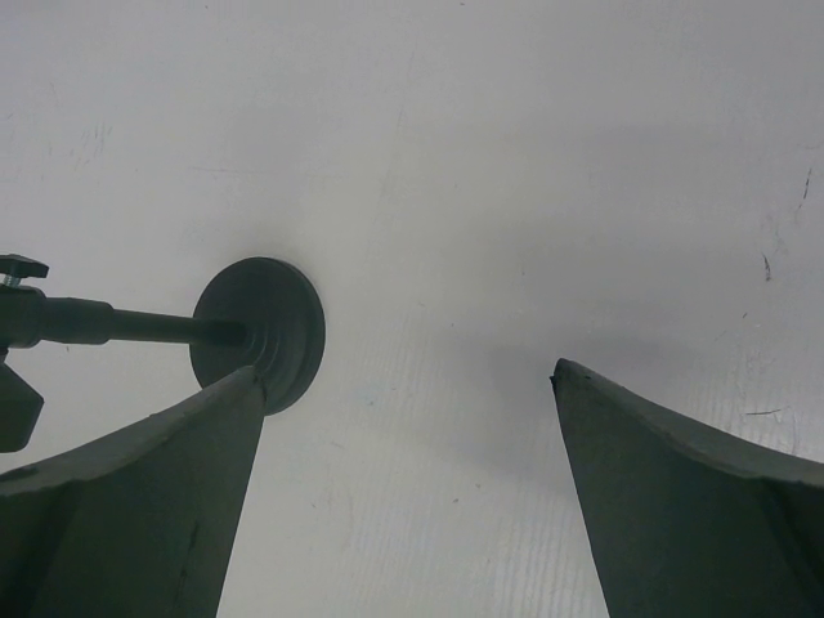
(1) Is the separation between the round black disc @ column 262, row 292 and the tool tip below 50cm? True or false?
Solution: True
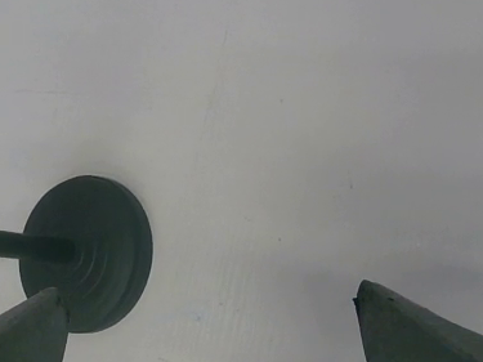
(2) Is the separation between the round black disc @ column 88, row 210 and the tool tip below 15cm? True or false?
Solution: False
